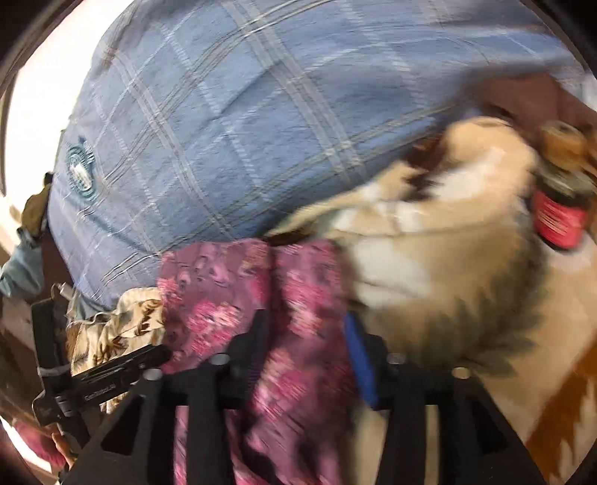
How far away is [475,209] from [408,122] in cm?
7.9

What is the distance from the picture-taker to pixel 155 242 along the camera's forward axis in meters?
0.278

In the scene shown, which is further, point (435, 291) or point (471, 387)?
point (435, 291)

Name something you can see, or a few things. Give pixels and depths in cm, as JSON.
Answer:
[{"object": "blanket", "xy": [448, 280], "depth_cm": 13.1}]

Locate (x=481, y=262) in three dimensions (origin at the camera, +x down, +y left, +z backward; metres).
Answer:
(0.006, -0.125, -0.122)

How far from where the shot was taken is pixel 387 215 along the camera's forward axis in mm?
163

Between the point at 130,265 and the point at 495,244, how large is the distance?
1.607 ft

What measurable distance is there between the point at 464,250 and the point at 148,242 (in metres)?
0.370

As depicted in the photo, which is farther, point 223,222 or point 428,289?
point 223,222

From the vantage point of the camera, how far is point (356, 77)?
125 mm

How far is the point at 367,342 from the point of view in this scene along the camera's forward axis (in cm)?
9.3

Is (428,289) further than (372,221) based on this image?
No

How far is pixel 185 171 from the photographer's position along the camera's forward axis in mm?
210

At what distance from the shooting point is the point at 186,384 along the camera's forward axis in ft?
0.199

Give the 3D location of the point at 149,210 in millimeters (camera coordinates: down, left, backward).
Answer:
(-58, 199, -249)

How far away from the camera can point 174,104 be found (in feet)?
0.555

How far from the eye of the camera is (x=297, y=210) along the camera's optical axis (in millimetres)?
202

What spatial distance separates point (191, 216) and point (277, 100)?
0.527 ft
